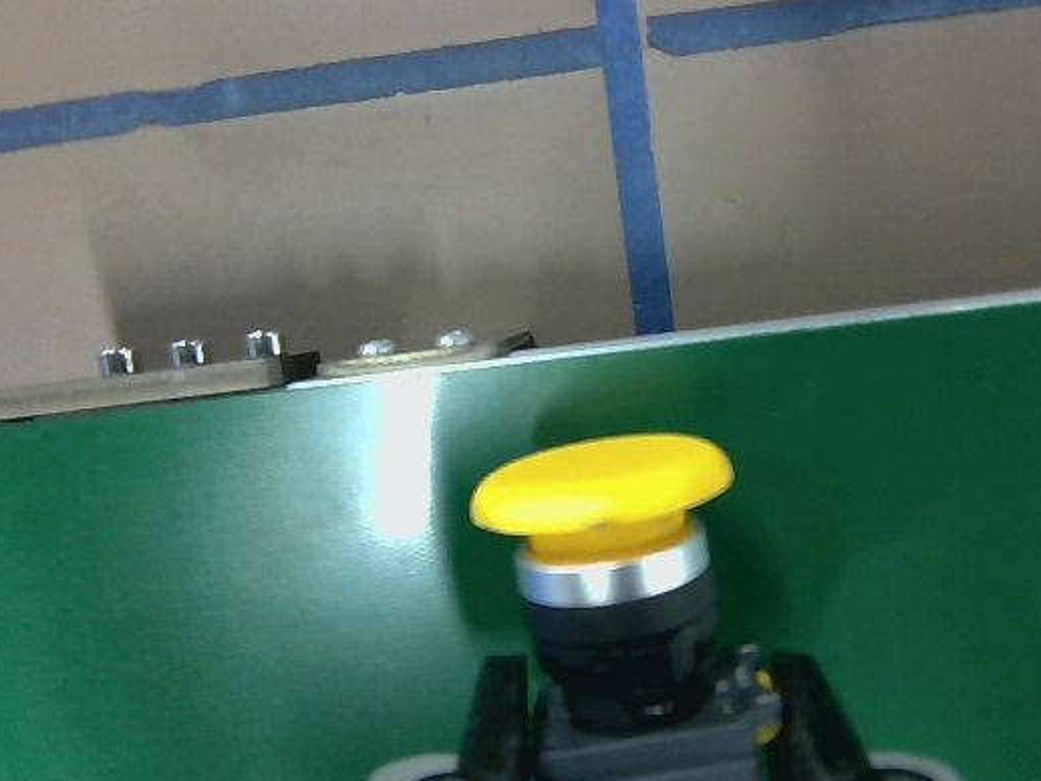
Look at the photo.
- the yellow button near column 605, row 500 real-world length: 4.1 centimetres
- viewer distance to the yellow button near column 605, row 500: 13.7 centimetres
